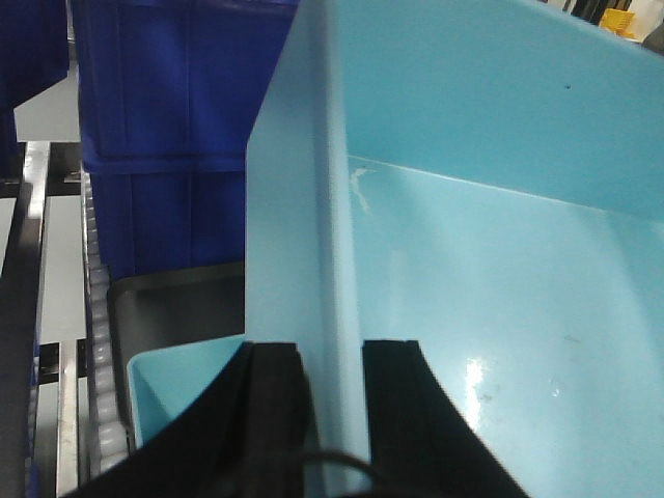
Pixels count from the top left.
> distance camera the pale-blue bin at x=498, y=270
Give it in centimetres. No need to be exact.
26
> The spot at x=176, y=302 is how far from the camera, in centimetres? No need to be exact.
65
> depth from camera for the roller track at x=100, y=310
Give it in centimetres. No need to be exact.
62
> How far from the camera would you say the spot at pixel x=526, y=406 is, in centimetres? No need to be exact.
24
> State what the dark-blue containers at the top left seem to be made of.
They seem to be made of plastic.
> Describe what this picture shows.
A gripper's two dark fingers are positioned at the wall of a large light-blue bin, with dark-blue containers and metal rails with rollers behind and to the left.
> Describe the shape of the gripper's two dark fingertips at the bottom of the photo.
They are blocky with flat top edges, and their outer sides slope outward toward the bottom.
